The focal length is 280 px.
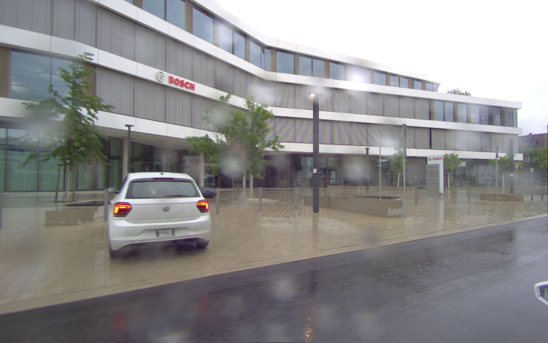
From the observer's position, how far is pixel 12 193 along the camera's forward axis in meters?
16.0

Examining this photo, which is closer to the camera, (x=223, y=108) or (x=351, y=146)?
(x=223, y=108)

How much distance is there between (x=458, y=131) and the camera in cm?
4422

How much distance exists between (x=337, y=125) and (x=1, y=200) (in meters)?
35.2

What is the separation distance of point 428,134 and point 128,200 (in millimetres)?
46299

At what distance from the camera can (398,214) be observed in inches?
395

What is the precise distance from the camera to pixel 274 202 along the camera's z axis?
1355cm

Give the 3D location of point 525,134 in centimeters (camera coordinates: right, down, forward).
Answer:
(6410, -966, 7210)

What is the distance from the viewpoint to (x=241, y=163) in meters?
15.5

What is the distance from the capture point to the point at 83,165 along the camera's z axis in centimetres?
1371

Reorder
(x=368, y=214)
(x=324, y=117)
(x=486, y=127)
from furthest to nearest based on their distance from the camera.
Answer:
(x=486, y=127)
(x=324, y=117)
(x=368, y=214)

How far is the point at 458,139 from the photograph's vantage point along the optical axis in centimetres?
4413

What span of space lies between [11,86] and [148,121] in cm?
819

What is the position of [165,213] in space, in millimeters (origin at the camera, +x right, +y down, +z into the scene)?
(-1848, 636, 4702)

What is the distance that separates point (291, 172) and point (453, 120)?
26874mm

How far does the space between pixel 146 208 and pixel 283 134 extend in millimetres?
31660

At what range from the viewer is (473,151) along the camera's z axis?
146 feet

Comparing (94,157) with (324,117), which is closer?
(94,157)

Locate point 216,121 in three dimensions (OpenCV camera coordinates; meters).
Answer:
(-3.05, -2.57, 14.44)

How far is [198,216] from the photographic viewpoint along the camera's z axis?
16.5 ft

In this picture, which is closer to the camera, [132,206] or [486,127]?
[132,206]

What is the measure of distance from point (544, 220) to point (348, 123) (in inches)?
1201

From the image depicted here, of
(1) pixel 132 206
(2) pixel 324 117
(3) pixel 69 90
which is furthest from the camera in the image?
(2) pixel 324 117
